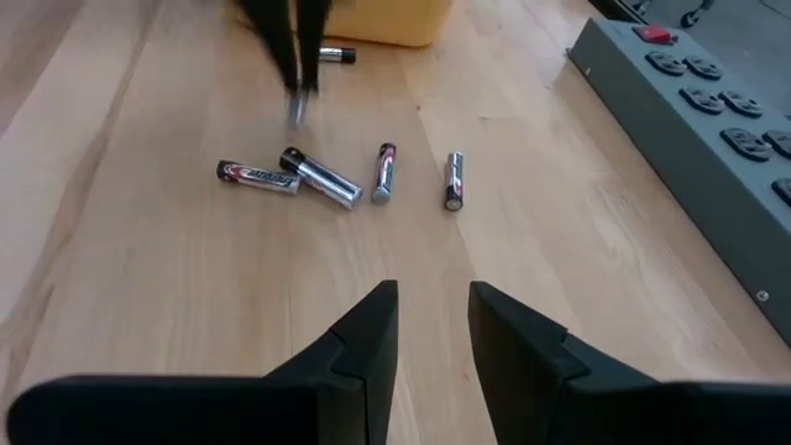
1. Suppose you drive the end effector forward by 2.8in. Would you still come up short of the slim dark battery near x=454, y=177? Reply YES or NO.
YES
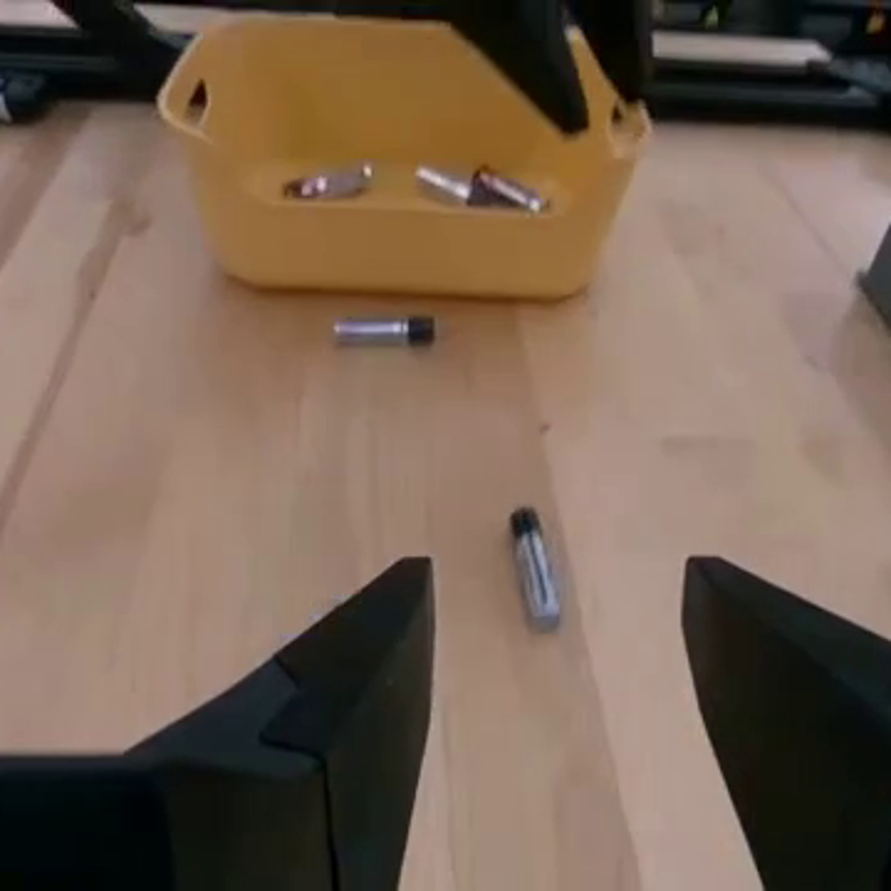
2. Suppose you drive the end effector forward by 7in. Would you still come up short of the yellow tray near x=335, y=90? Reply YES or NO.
YES
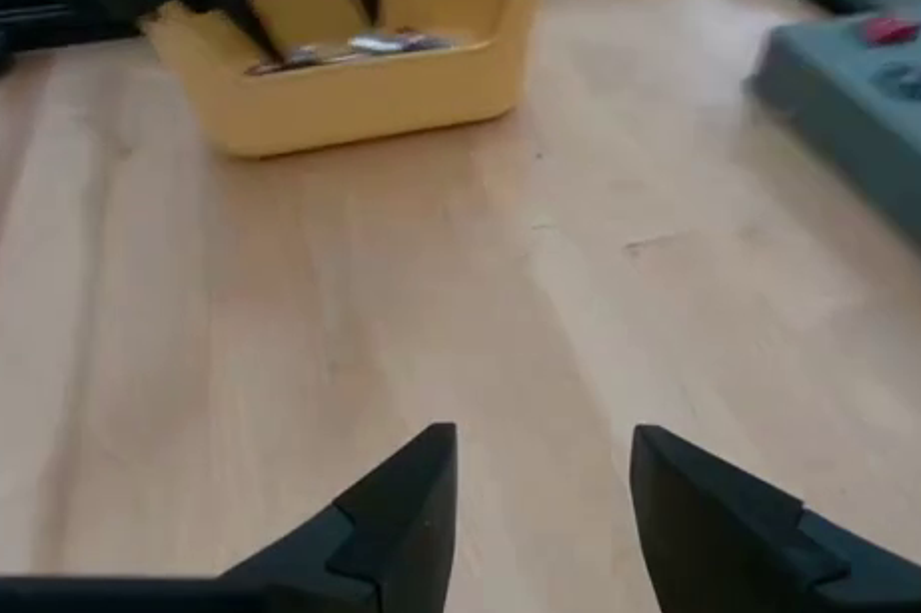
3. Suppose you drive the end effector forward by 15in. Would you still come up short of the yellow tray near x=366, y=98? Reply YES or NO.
NO
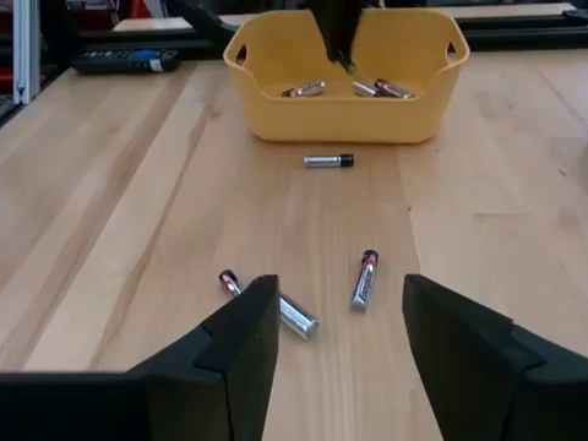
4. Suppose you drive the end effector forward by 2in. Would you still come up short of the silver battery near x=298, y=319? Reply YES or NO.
YES
